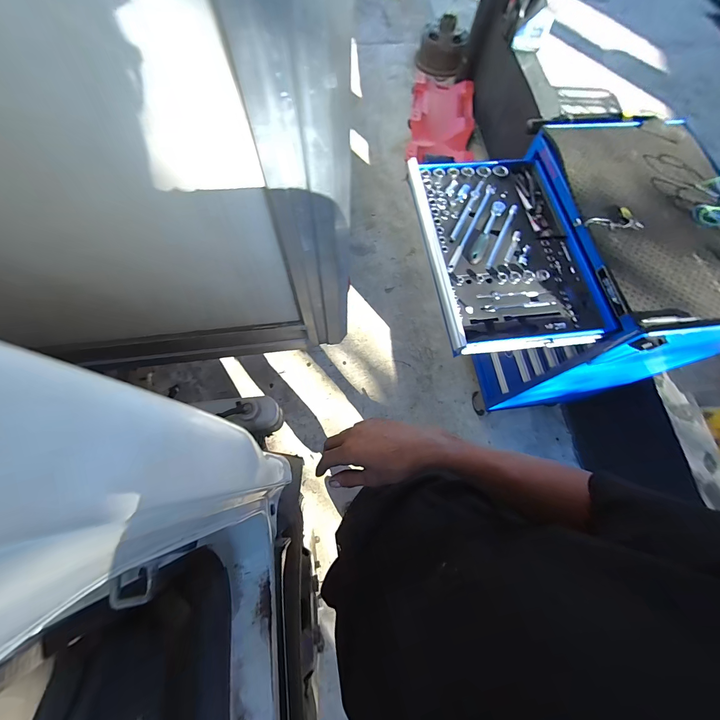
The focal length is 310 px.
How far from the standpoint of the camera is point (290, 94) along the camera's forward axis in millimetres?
272

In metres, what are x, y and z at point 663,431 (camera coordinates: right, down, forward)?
(1.114, 0.263, 1.125)

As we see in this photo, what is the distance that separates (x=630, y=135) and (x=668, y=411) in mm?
956

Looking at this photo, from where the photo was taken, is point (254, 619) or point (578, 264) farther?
point (578, 264)

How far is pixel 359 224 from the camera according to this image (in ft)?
6.609

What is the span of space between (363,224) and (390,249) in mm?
246

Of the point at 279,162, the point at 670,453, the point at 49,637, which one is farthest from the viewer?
the point at 670,453

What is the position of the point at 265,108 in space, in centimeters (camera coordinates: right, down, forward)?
(-8.5, -22.7, 27.6)

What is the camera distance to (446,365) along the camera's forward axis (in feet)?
5.502

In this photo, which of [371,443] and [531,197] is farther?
[371,443]

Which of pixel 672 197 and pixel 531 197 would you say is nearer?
pixel 672 197

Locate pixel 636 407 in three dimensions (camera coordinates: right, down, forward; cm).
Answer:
(108.4, 18.6, 120.0)

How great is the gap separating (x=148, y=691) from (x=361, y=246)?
200.6cm

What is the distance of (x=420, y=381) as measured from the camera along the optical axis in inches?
67.70

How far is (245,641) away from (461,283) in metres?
0.845

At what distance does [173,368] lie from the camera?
1611 millimetres

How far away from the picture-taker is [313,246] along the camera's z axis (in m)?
0.451

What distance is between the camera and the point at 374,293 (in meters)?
1.916

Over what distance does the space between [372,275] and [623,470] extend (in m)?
1.583

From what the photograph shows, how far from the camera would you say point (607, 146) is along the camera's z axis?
0.820m

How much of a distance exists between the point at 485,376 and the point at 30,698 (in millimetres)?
1439

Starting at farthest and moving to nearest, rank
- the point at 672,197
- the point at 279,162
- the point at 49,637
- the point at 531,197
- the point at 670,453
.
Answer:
the point at 670,453, the point at 531,197, the point at 672,197, the point at 279,162, the point at 49,637

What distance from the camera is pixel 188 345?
0.707 metres
